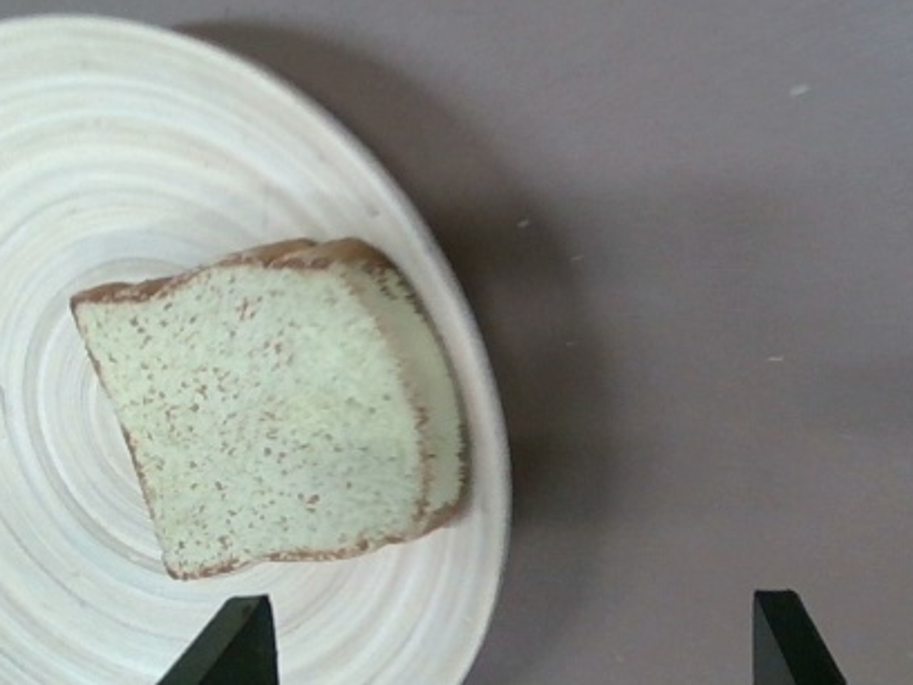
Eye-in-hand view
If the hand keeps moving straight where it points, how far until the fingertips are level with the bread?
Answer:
Approximately 13.1 centimeters.
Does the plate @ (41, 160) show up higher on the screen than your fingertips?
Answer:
Yes.
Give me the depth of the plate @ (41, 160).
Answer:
Maybe 30.7 centimeters.
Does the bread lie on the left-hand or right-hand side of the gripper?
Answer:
Hmm, left.
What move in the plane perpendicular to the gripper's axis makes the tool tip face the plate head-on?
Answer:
Go 17.7 centimeters left and 9.2 centimeters up.
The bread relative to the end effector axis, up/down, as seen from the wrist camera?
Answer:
A correction of 1.6 centimeters up.
